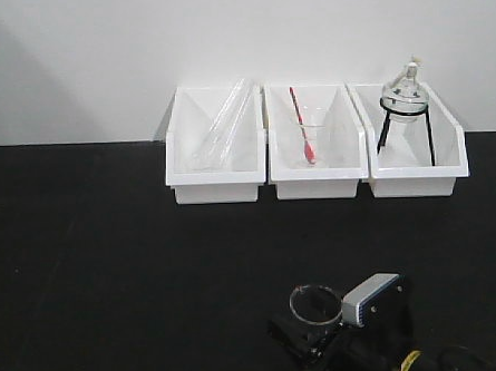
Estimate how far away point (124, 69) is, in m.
1.00
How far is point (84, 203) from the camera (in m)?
0.90
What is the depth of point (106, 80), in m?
1.01
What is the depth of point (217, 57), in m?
1.01
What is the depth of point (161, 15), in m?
0.96
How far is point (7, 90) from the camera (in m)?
1.01
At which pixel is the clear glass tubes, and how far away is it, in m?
(212, 149), 1.011 m
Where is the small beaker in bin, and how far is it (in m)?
(315, 137), 0.998 m
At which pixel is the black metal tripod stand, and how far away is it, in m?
(386, 123), 1.050 m
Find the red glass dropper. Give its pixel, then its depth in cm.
(309, 152), 98.8 cm
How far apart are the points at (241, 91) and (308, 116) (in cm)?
13.6
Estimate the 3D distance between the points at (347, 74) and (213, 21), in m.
0.27
